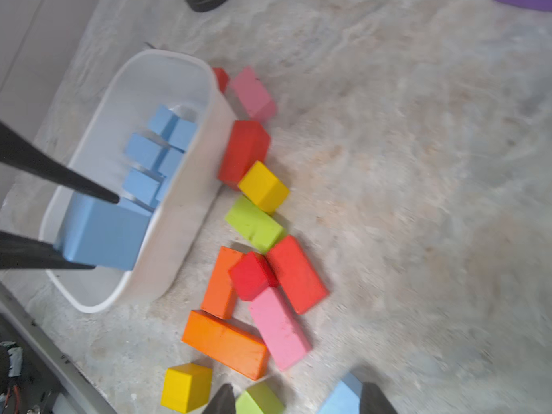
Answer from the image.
> distance left right from fingers to the blue block near (102, 231)? Measure in cm. A rough figure will do.
11 cm to the left.
> Please report the distance between the fingertips and the green block near (249, 220). Measure in cm. A rough figure will do.
~18 cm.
> What 3D move, in the hand's own frame, puts the fingertips on the yellow block near (265, 190)? Measure in cm. A rough figure will do.
3 cm to the left / 2 cm up / 17 cm forward.
> Robot self-check: advance 20 cm in gripper direction; still short of the blue block near (102, 231)? (Y/N)
N.
